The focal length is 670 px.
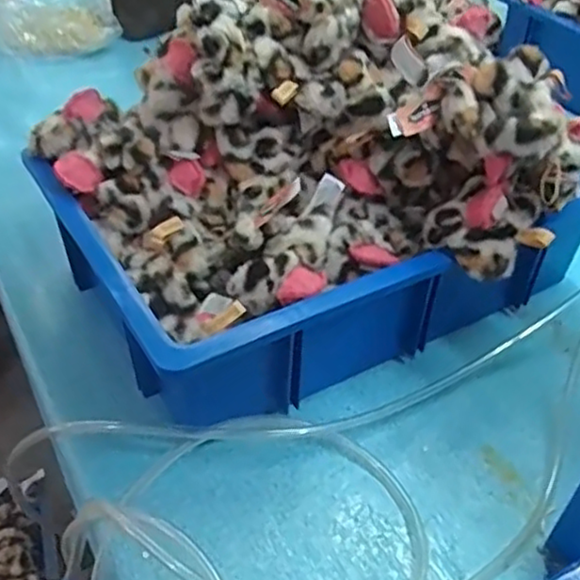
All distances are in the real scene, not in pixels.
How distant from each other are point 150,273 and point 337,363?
169 millimetres

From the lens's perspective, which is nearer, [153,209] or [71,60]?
[153,209]

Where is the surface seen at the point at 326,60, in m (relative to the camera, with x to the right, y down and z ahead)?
(0.029, -0.176, 0.534)

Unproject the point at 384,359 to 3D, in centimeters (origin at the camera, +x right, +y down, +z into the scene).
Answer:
(8.2, 6.0, 57.8)

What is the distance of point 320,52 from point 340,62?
23 millimetres

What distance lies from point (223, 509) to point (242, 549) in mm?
33

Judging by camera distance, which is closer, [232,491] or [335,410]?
[232,491]

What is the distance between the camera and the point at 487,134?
471 millimetres

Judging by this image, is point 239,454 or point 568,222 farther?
point 568,222

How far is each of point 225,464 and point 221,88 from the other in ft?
0.90

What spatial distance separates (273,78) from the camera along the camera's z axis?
0.53m

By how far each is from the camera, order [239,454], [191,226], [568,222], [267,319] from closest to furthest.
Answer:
[267,319] < [239,454] < [191,226] < [568,222]

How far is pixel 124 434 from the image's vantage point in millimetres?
495

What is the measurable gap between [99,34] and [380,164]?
0.70m

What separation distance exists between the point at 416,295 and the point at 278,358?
5.20 inches

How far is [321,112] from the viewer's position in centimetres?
53.8

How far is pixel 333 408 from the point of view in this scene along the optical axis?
530 millimetres

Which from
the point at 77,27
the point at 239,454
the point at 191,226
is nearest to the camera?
the point at 239,454

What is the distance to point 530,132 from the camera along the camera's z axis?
1.488ft

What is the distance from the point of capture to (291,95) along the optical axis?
20.40 inches

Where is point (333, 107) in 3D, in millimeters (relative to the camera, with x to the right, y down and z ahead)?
(35, -141, 533)

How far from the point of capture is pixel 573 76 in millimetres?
945

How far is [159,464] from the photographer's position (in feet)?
1.55
